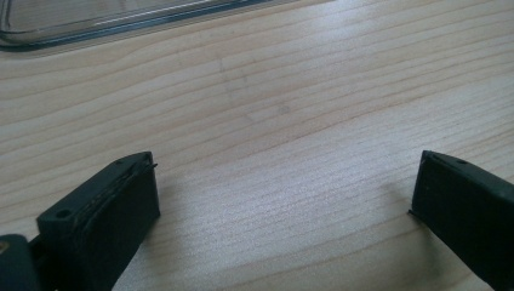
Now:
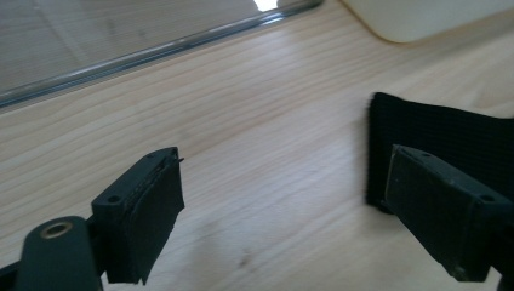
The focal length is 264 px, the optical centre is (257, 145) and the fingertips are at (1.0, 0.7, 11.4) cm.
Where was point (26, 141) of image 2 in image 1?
[82, 90]
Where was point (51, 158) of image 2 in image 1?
[110, 115]
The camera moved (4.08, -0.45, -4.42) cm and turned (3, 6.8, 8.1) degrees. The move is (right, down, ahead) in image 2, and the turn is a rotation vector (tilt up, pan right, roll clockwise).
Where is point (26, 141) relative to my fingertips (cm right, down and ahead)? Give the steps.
Match in image 1: (82, 90)
Lens distortion: small
With the camera's turn undone = (82, 90) rotated by (-3, -6.8, -8.1) degrees = (29, 129)
Parallax in y = 129 - 141 = -12 px
Pixels from centre = 129 - 145 = -16 px
Depth = (focal length * move down - pixels from centre * move ahead) / parallax = (264 * (-0.45) - (-16) * (-4.42)) / (-12) = (-118.8 - 70.72) / (-12) = -189.52 / (-12) = 15.8 cm
Right of the camera ≈ -14.0 cm
Down from the camera ≈ -0.3 cm
Offset = (right, down, depth) - fingertips = (-14.0, -0.3, 15.8) - (1.0, 0.7, 11.4) = (-15.0, -1.0, 4.4) cm
Between the fingers? no
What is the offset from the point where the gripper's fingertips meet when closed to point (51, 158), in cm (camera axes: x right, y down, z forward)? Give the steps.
Match in image 1: (110, 115)
Lens distortion: small, but the point shifts too little to triangulate reliably
Depth ≈ 15.1 cm
Right of the camera = (x - centre x) * depth / focal length = (51 - 257) * 15.1 / 264 = -11.8 cm
Down from the camera = (y - centre y) * depth / focal length = (158 - 145) * 15.1 / 264 = 0.7 cm
Offset = (right, down, depth) - fingertips = (-11.8, 0.7, 15.1) - (1.0, 0.7, 11.4) = (-12.8, 0.0, 3.7) cm
Between the fingers? no
